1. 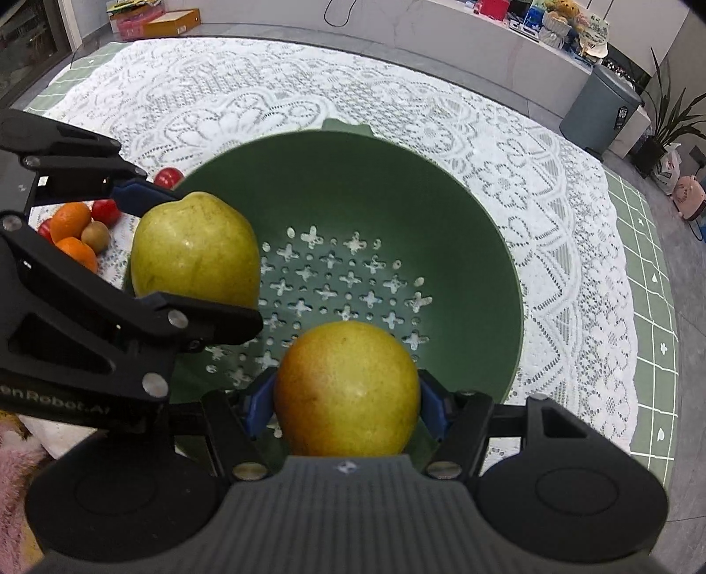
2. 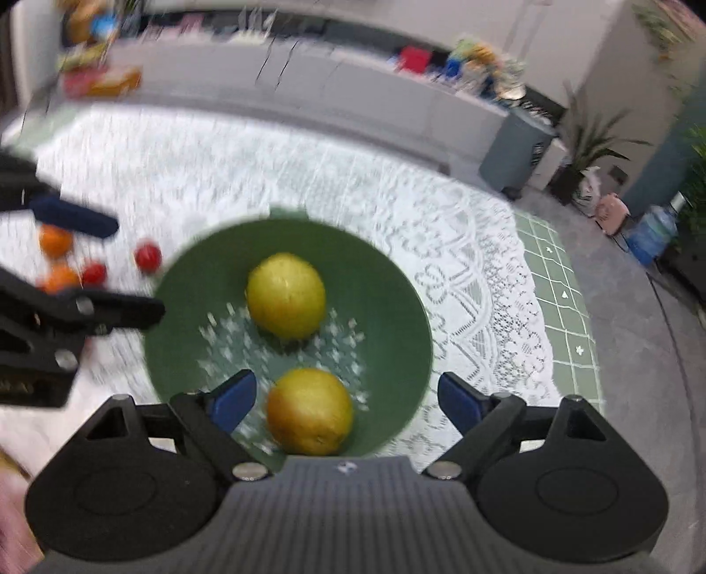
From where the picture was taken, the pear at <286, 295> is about 9.9 inches away.
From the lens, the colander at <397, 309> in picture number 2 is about 10.2 inches away.
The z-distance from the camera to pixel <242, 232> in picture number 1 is 5.3 inches.
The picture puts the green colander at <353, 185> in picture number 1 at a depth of 8.1 inches.
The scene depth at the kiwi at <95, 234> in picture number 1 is 8.2 inches.
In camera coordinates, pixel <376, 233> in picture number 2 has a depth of 15.8 inches.
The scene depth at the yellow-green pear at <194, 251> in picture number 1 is 4.6 inches.
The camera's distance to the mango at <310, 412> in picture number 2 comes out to 7.7 inches.
